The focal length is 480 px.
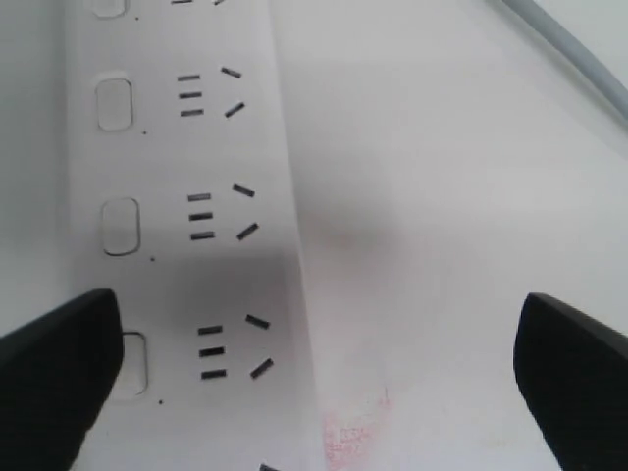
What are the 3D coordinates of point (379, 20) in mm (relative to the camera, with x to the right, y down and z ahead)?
(28, -84, 207)

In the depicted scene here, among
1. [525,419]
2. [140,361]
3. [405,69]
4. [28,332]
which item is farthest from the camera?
[405,69]

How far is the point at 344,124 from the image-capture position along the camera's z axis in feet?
0.65

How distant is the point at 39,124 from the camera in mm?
193

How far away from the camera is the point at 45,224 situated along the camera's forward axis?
0.18m

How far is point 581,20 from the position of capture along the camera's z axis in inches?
8.29

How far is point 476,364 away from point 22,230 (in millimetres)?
177

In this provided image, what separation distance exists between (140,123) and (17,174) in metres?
0.06

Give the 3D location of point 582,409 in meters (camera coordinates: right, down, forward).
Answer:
(0.053, 0.038, 0.096)

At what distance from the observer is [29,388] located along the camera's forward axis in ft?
0.28

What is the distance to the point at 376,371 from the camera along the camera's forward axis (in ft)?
0.59

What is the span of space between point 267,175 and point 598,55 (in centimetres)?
15.4

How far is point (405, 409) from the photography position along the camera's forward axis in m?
0.18

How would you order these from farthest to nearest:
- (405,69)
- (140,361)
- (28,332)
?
(405,69) > (140,361) > (28,332)

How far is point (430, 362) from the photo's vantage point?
0.18 metres

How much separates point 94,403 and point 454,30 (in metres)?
0.19

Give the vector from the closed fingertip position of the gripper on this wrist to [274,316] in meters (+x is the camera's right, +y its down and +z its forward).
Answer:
(-0.014, -0.002, 0.032)

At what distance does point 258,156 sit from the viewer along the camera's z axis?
16.2cm

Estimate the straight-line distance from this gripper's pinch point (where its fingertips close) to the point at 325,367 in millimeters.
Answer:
62

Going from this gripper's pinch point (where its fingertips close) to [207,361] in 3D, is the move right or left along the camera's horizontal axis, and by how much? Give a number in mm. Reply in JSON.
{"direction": "left", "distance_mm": 34}

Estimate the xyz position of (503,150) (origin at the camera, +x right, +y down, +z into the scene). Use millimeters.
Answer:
(78, -27, 198)

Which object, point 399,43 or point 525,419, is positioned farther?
point 399,43

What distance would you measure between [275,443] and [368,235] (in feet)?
0.27

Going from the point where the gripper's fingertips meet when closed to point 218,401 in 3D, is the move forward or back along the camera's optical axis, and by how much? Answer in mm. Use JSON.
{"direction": "forward", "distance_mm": 26}

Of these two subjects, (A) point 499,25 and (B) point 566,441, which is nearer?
(B) point 566,441

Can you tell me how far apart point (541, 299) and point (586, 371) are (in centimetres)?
2.2

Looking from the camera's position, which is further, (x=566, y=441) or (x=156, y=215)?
(x=156, y=215)
